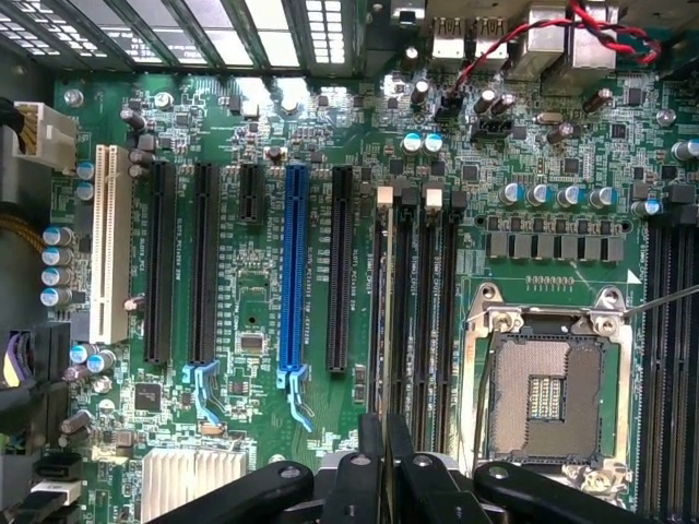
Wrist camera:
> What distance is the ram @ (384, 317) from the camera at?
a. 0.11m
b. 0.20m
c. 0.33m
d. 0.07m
b
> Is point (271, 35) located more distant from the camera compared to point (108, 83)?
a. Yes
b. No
b
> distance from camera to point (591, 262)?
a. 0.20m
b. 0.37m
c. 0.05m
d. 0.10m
a
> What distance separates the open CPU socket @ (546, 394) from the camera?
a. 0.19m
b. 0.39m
a
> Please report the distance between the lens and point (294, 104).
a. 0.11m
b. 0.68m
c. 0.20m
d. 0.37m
c
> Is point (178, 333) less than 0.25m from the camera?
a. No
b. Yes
b
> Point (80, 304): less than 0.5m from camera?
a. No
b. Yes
b
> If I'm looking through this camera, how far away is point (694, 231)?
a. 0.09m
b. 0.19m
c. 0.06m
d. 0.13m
b
